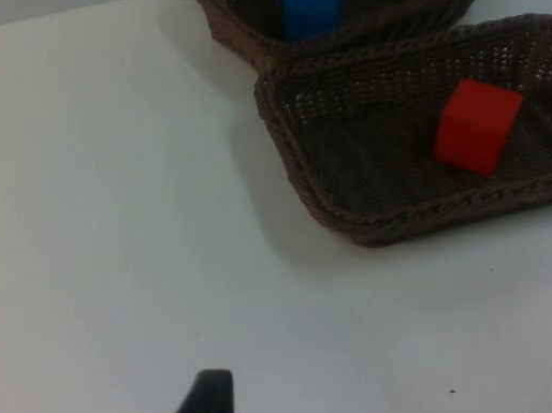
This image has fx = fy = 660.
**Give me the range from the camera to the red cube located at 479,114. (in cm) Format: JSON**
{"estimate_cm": 50.8}

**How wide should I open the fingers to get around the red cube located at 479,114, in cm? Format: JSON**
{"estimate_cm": 5.0}

